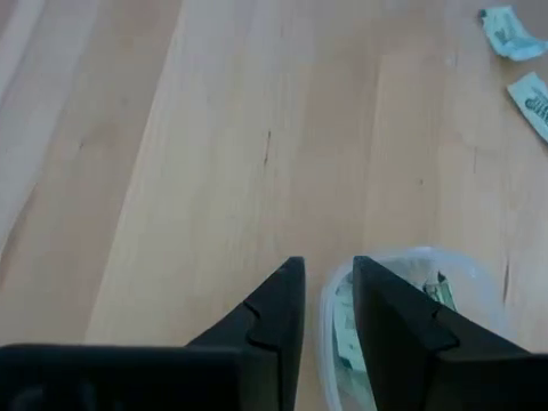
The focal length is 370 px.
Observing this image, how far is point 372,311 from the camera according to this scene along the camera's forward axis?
0.083m

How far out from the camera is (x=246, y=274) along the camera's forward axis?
20.4 cm

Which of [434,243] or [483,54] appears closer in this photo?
[434,243]

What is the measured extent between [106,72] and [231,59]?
0.249ft

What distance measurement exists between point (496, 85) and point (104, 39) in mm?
270

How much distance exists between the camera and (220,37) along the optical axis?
0.243 meters

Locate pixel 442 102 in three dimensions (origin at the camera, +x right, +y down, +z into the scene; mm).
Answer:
(118, -72, 255)

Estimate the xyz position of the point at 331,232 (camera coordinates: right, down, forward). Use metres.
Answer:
(0.034, 0.016, 0.217)

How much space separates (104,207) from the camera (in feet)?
0.662

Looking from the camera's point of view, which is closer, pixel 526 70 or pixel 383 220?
pixel 383 220

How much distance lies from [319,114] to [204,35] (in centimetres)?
9.0

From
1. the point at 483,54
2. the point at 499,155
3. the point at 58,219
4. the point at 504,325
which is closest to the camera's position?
the point at 58,219

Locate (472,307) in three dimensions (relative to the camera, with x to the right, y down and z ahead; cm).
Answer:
(11.9, 6.1, 21.7)

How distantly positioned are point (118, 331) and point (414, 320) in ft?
0.539

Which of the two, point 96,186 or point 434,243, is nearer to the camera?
point 96,186

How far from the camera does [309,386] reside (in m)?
0.193

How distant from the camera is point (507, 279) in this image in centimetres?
22.6

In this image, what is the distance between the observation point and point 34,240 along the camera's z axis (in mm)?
192

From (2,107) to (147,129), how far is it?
7.9cm

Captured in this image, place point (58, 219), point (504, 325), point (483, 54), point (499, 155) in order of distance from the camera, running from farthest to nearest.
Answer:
1. point (483, 54)
2. point (499, 155)
3. point (504, 325)
4. point (58, 219)

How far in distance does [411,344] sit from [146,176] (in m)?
0.180

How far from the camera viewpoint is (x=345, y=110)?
241mm

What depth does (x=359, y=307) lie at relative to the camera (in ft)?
0.307
